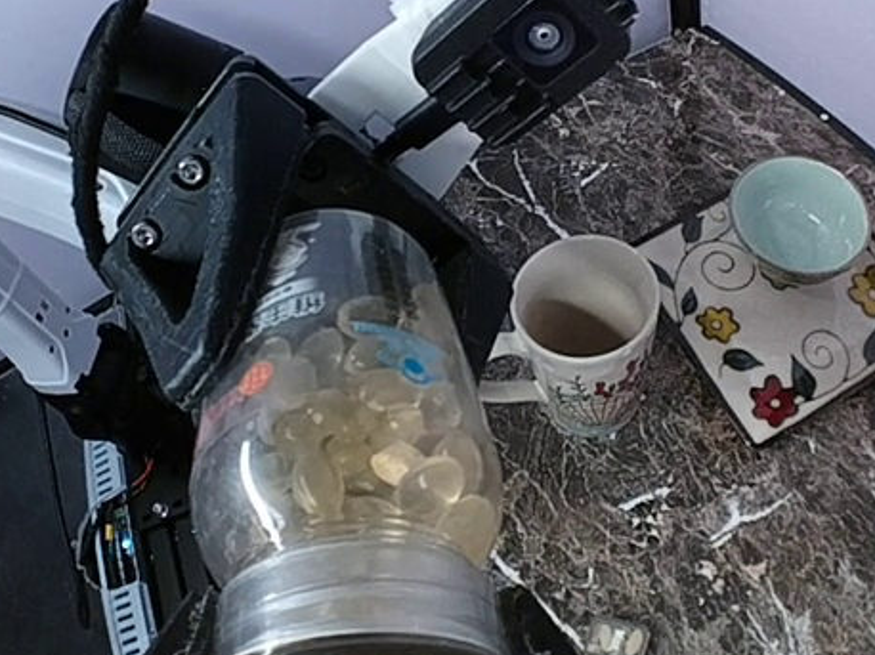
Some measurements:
Question: If this photo were flipped top to bottom, which half would the mug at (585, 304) appear in, right or left?
Answer: right

Question: Filling the blank in 'the mug is to the ___ of the lid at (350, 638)', which word makes it false, right or left?
Answer: left

Question: Suppose someone insists the jar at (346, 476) is not farther from the camera than the mug. Are they right or wrong?
Answer: right

Question: Suppose we store range-from-camera for the mug and the jar. Which gets the maximum of the two ranges, the jar or the mug?
Answer: the mug

